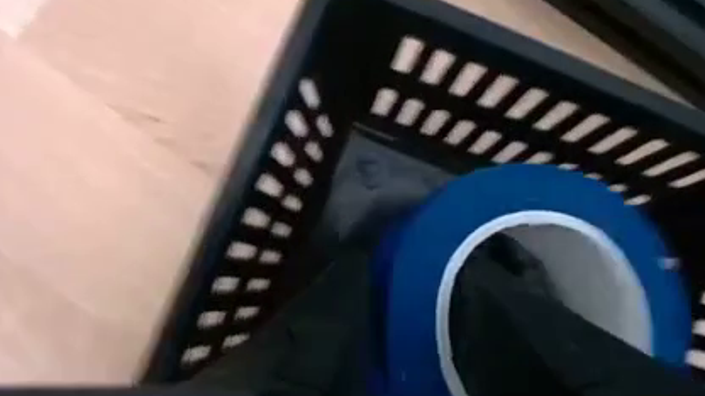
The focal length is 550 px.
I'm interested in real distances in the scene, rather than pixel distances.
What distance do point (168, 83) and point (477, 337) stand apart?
4.16 inches

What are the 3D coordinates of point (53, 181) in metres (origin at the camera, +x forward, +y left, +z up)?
(0.144, 0.078, 0.004)

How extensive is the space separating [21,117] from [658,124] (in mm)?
152

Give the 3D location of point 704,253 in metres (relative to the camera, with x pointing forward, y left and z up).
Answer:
(0.124, -0.081, -0.013)

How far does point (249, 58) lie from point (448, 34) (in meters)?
0.069

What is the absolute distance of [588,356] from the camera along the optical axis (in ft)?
0.215

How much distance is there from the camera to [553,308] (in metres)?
0.081

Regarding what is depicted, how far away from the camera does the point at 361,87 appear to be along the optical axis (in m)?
0.131

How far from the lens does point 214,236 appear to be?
0.091 m

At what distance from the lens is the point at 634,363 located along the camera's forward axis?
0.065 meters

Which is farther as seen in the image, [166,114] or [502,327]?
[166,114]

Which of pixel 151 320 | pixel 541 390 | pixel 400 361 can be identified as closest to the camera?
pixel 541 390

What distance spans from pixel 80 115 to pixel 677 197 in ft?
0.497

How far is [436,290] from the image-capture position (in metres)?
0.104

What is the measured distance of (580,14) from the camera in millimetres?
160

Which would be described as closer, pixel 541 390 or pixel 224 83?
pixel 541 390

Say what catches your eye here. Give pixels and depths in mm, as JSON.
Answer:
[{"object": "blue tape roll", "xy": [536, 202], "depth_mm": 107}]

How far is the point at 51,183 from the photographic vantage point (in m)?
0.144
